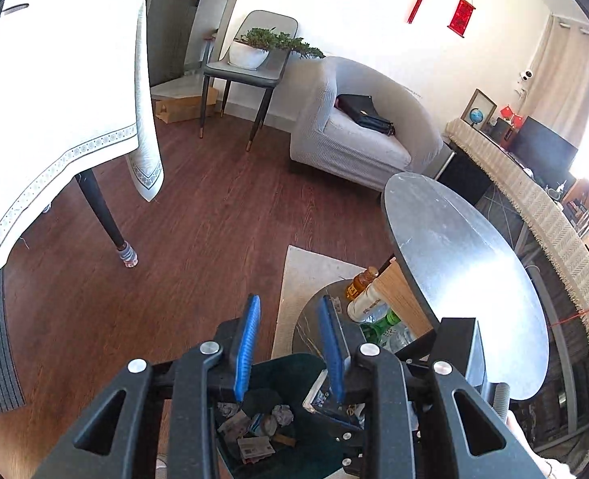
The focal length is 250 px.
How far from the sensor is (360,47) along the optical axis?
121.5cm

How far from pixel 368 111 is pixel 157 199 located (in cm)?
119.1

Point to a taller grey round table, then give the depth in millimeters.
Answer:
[473, 274], 295 millimeters

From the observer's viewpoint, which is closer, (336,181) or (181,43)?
(336,181)

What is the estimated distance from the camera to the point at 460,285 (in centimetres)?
26.4

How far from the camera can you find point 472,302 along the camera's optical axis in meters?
0.251

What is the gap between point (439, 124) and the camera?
1490 millimetres

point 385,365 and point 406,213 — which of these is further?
point 406,213

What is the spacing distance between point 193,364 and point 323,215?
1.100 meters

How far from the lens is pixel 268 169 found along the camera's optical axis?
1263mm

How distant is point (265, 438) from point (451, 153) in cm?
183.0

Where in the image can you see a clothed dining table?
(50, 113)

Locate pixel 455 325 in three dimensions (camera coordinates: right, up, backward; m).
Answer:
(0.113, -0.060, -0.140)

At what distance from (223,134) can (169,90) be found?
101.1cm

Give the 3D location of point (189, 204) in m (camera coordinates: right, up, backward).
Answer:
(-0.415, 0.138, -0.919)

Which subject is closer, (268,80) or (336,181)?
(268,80)

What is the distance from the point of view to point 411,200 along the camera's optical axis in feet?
1.205

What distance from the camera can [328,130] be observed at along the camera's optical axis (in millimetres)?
1054

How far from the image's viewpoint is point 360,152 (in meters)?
1.102
